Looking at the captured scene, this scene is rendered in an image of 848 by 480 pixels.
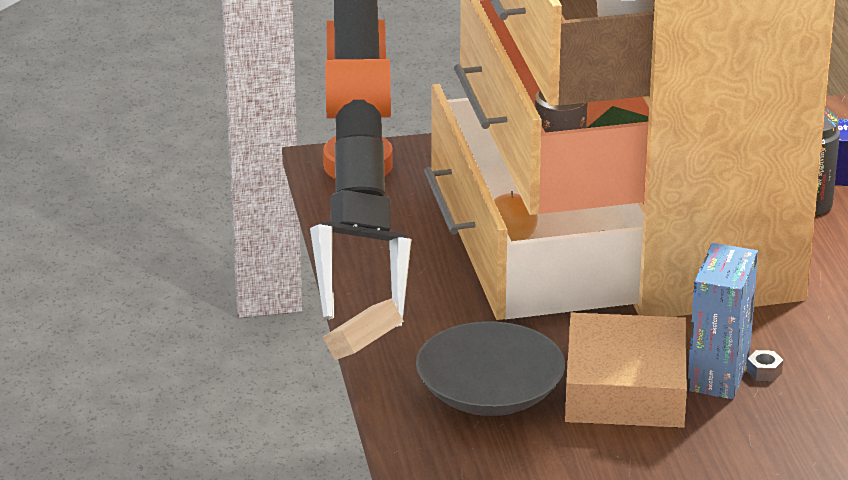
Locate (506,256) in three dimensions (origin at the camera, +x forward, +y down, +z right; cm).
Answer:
(317.5, 2.1, 10.5)

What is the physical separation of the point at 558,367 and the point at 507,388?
7.1 cm

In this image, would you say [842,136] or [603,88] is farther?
[842,136]

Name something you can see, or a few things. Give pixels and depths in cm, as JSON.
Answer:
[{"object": "nut", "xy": [764, 365], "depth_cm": 312.5}, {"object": "box", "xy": [722, 320], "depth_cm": 304.3}]

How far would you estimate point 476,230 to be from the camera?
10.781 feet

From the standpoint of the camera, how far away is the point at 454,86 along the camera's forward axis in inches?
221.49

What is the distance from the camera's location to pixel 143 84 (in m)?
5.635

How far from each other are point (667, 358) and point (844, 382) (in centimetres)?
23.7

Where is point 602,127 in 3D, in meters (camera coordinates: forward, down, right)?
(3.114, -0.140, 0.222)

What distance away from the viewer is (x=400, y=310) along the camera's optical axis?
3118 mm

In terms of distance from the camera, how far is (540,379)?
3.111m

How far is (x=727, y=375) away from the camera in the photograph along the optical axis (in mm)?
3082

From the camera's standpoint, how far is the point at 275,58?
4543mm

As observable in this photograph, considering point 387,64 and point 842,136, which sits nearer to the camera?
point 387,64

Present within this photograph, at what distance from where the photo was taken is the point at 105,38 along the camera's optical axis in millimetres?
5828

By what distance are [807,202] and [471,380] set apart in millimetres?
493

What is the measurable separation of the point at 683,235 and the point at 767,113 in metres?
0.194

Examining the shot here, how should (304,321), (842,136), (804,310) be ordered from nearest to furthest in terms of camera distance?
(804,310)
(842,136)
(304,321)
